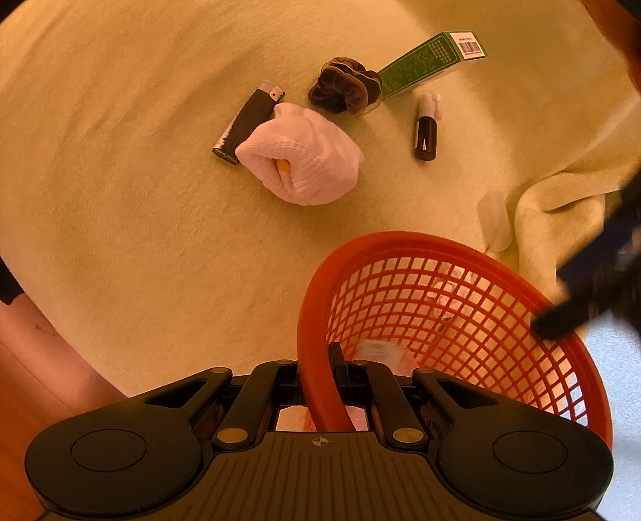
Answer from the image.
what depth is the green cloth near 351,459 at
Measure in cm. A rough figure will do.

I'd need a view that shows the green cloth, and this one doesn't.

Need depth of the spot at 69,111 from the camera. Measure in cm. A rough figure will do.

Estimated at 15 centimeters.

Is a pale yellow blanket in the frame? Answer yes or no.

Yes

